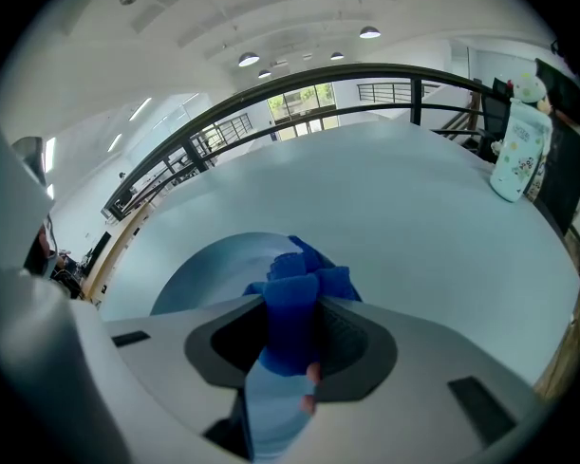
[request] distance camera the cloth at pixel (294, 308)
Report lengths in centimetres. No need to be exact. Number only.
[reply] 9
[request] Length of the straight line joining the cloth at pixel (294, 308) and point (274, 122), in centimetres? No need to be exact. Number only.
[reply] 748
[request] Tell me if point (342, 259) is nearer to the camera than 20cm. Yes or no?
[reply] Yes
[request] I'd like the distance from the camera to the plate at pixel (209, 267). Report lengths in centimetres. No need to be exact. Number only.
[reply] 18
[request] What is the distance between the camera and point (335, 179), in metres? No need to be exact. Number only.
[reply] 0.25
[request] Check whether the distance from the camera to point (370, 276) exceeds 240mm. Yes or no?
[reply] No
